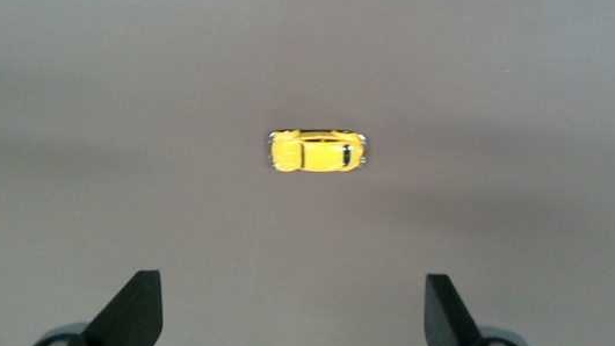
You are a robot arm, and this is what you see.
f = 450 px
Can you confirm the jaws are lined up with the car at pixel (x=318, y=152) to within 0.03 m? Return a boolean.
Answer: true
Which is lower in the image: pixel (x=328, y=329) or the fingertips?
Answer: pixel (x=328, y=329)
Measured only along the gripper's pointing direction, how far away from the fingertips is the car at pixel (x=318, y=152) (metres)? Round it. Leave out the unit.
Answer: 0.34
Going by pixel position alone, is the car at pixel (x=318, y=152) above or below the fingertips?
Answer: above
